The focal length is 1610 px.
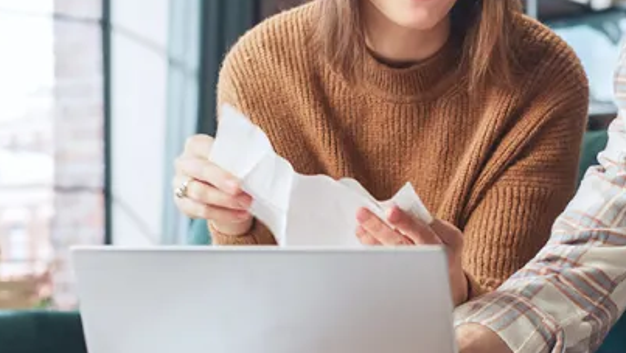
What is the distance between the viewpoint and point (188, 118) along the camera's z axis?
186 inches

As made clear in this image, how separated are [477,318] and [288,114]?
0.67 m

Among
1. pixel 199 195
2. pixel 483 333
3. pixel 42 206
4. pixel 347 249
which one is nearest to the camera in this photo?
pixel 347 249

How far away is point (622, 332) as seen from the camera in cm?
249

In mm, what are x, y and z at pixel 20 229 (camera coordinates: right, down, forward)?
(-858, 155, 4804)

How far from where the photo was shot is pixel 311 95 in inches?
87.9

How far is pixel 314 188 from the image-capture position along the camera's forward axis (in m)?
1.62

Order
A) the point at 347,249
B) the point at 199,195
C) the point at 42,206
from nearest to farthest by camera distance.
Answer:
the point at 347,249 < the point at 199,195 < the point at 42,206

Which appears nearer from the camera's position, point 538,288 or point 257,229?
point 538,288

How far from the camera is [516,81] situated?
2155 mm

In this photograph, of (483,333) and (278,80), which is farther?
(278,80)

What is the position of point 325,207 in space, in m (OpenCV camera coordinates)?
(0.01, 0.03, 1.64)

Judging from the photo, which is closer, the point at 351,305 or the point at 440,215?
the point at 351,305

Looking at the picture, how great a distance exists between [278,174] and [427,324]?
632mm

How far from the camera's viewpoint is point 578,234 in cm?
182

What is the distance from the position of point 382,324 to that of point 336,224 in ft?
1.69

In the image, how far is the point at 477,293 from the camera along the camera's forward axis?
203 cm

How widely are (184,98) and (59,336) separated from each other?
221 cm

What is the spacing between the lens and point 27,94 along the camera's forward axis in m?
4.82

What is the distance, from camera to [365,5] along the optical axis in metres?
2.24

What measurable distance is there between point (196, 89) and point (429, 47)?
2.53m

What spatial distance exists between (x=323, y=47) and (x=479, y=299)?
63 cm

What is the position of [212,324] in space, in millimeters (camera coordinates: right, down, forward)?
(-74, 109, 1197)
